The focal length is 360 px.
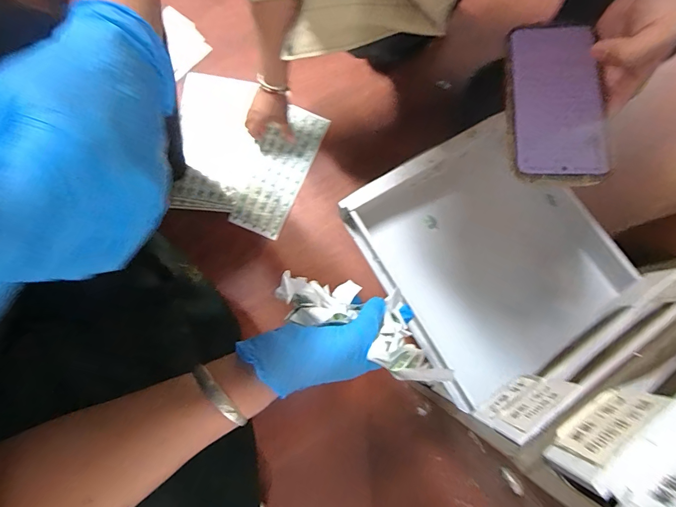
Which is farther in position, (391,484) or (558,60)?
(391,484)

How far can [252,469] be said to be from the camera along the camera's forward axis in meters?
0.392

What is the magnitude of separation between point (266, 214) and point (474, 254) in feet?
1.329

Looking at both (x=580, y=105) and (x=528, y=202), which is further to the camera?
(x=528, y=202)

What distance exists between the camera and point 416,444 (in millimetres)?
673

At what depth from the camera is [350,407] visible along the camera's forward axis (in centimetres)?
69.3

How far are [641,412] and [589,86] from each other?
10.40 inches

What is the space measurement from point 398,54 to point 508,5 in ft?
1.458

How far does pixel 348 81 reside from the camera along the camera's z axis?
0.799 metres

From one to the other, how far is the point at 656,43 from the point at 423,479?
2.261 feet

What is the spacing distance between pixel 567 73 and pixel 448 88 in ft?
1.616

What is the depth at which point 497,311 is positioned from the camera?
493 millimetres

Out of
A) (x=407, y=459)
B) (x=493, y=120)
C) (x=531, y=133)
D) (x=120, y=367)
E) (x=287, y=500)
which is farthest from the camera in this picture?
(x=407, y=459)

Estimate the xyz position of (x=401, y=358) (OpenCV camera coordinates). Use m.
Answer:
(0.054, 0.089, 0.306)

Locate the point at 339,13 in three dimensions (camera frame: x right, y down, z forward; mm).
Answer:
(2, -304, 456)

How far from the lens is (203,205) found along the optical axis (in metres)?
0.726

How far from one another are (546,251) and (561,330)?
0.105 metres

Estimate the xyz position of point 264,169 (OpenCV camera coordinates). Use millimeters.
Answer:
(-150, -172, 741)

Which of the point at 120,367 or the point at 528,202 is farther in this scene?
the point at 528,202

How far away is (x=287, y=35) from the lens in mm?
522

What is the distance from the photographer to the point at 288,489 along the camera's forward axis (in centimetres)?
61.4

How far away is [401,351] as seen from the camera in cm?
30.4

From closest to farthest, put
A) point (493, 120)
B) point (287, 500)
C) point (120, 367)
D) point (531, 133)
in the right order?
point (531, 133) < point (120, 367) < point (493, 120) < point (287, 500)
